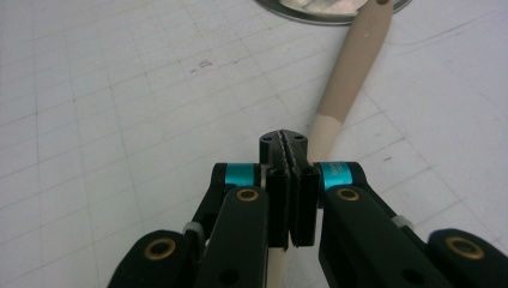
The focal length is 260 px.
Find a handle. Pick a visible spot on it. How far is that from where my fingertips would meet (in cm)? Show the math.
Where the fingertips would meet: at (274, 158), depth ≈ 11.2 cm
Handle: at (366, 36), depth ≈ 16.0 cm
Ahead = object depth - fingertip depth = 16.0 - 11.2 = 4.8 cm
Right of the fingertips ≈ 6.0 cm
Down from the fingertips ≈ -7.2 cm
Straight-line distance = √(ahead² + right² + down²) = √(4.8² + 6.0² + (-7.2)²) = 10.5 cm
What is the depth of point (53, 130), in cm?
15.7
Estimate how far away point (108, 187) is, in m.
0.14
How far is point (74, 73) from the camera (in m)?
0.18
